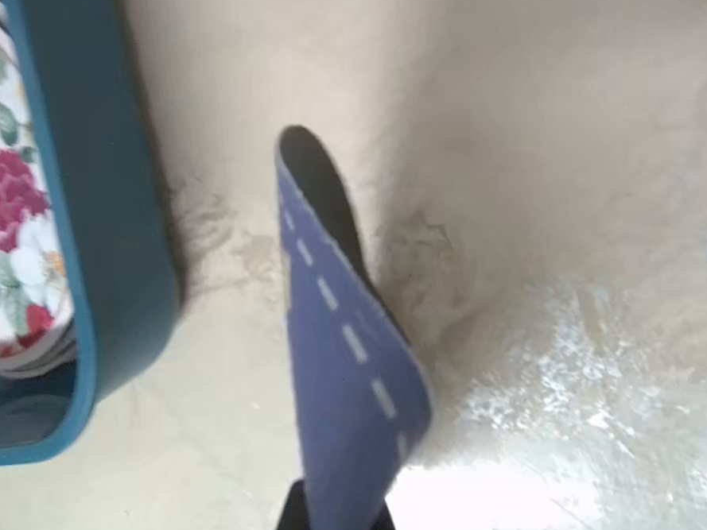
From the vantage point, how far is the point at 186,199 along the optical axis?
0.25 metres

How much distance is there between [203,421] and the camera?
279 mm

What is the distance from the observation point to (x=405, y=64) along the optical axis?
20.3 cm

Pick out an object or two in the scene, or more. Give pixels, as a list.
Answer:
- blue cartoon-animal coaster (347, 334)

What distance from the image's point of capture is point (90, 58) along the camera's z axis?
0.679 ft

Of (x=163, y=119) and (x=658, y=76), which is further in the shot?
(x=163, y=119)

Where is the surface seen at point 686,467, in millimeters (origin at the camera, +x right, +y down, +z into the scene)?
(115, 64, 197)

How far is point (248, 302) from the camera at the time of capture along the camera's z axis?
0.823 feet

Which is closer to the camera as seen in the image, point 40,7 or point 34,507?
point 40,7

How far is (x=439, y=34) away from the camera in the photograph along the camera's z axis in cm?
19.7

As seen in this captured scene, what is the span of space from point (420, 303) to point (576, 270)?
0.06 metres

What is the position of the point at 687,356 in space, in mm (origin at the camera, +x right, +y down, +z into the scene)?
(113, 28, 189)

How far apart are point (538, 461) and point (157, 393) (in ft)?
0.62

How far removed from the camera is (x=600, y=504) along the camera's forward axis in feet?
0.69

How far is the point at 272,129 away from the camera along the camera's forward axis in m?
0.23

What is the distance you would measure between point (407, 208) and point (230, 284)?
0.09m

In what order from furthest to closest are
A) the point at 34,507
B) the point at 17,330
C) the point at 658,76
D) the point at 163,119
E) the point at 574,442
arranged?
the point at 34,507
the point at 17,330
the point at 163,119
the point at 574,442
the point at 658,76

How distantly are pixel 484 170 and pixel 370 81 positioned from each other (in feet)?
0.18
